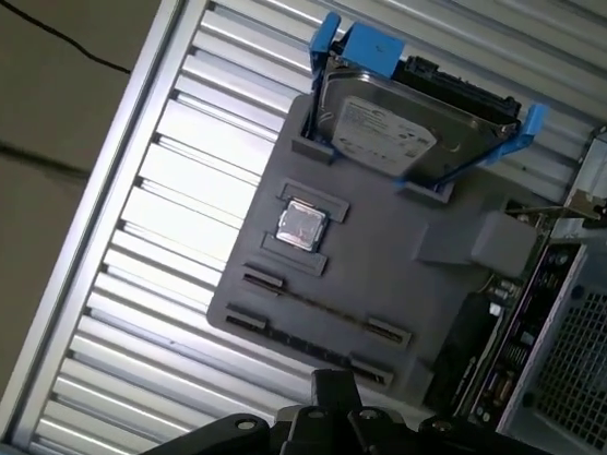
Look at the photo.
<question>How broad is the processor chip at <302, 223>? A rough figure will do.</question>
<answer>36mm</answer>
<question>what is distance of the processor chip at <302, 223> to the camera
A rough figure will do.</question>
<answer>344mm</answer>
